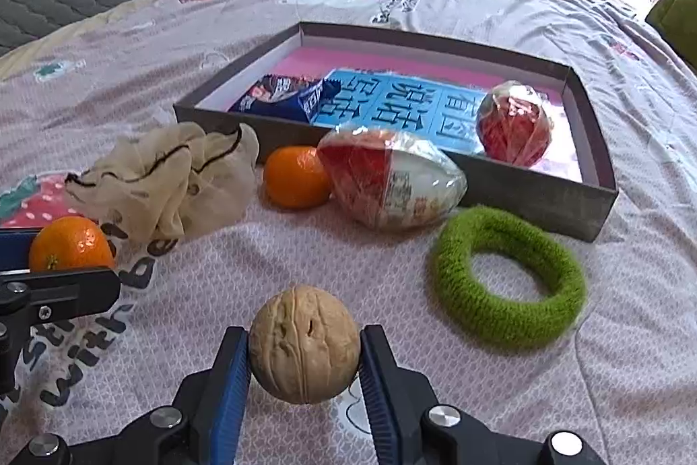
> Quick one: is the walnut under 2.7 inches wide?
Yes
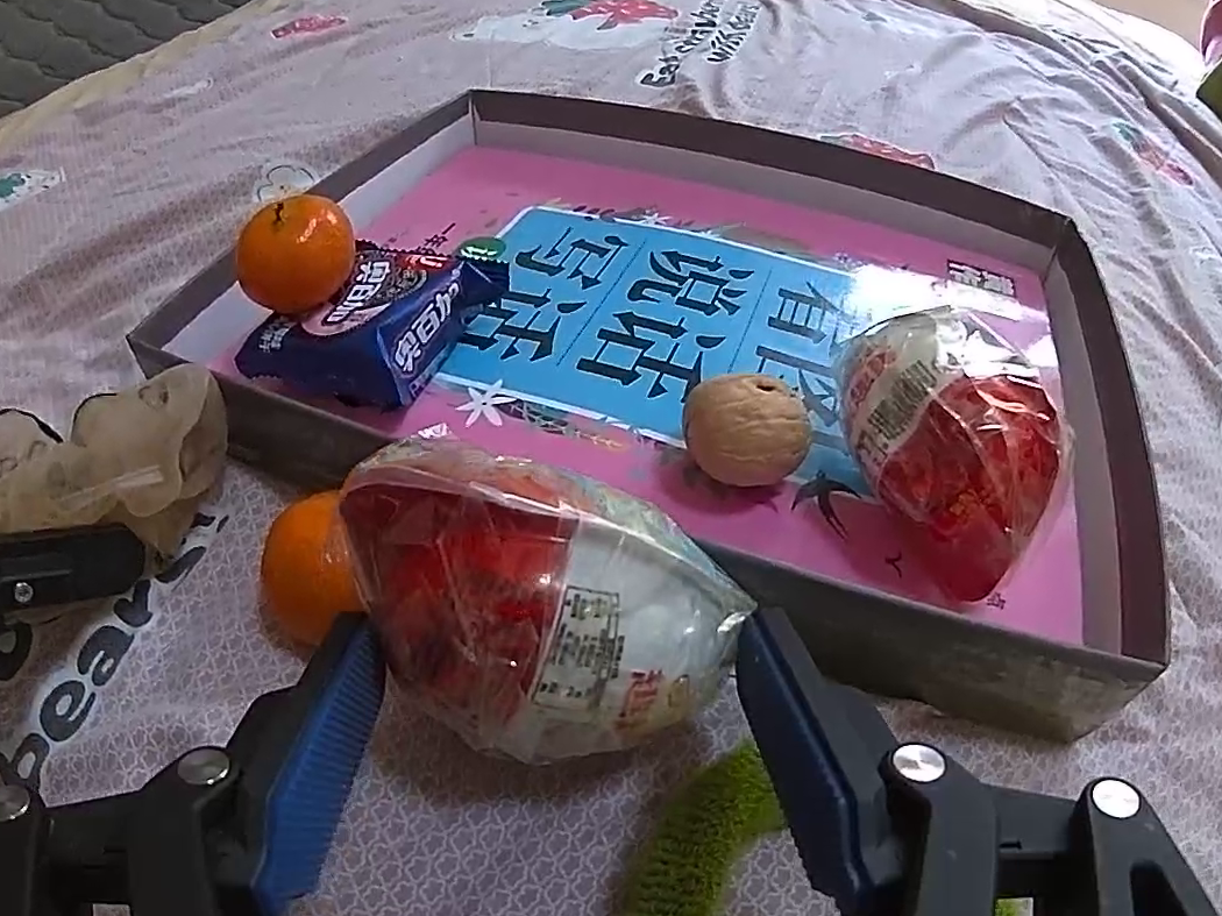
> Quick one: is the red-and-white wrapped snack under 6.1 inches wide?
Yes
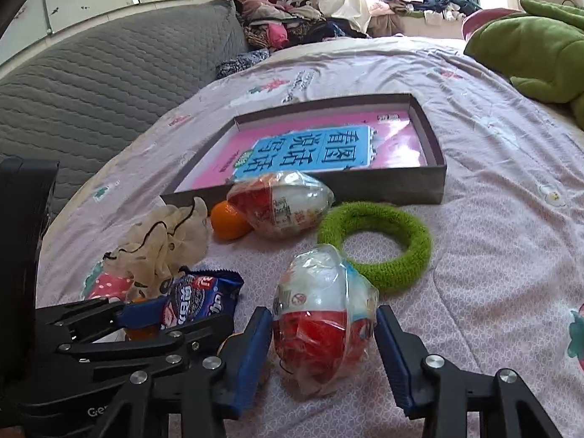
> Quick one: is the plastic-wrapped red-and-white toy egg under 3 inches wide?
Yes
